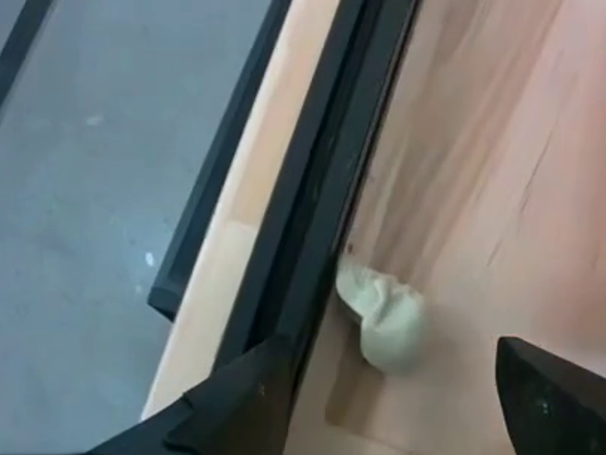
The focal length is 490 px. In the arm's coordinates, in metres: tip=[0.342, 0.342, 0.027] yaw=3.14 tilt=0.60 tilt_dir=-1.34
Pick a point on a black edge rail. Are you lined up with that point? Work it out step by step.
Black edge rail: pixel (341, 178)
Spot straight below the gripper: (401, 361)
Error right in the image ≈ -0.014 m
Error up in the image ≈ 0.047 m
Image right, in the arm's axes = (cos(yaw), sin(yaw)) = (cos(3.14), sin(3.14)) = (-1.000, 0.002)
Image up, in the arm's axes = (-sin(yaw), cos(yaw)) = (-0.002, -1.000)
Move = error right × image right + error up × image up = -0.014 × (-1.000, 0.002) + 0.047 × (-0.002, -1.000) = (0.014, -0.047) m
New position = tip + move = (0.342, 0.342) + (0.014, -0.047) = (0.356, 0.295) m
Distance to move = √(0.014² + (-0.047)²) = 0.049 m
Lined up (within 0.02 m)? 0.049 ≥ 0.02, so no
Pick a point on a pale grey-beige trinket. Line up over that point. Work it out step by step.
Pale grey-beige trinket: pixel (382, 317)
Spot straight below the gripper: (401, 361)
Error right in the image ≈ -0.005 m
Error up in the image ≈ 0.011 m
Image right, in the arm's axes = (cos(yaw), sin(yaw)) = (cos(3.14), sin(3.14)) = (-1.000, 0.002)
Image up, in the arm's axes = (-sin(yaw), cos(yaw)) = (-0.002, -1.000)
Move = error right × image right + error up × image up = -0.005 × (-1.000, 0.002) + 0.011 × (-0.002, -1.000) = (0.005, -0.011) m
New position = tip + move = (0.342, 0.342) + (0.005, -0.011) = (0.347, 0.331) m
Distance to move = √(0.005² + (-0.011)²) = 0.012 m
Already lined up (within 0.02 m)? 0.012 < 0.02, so yes
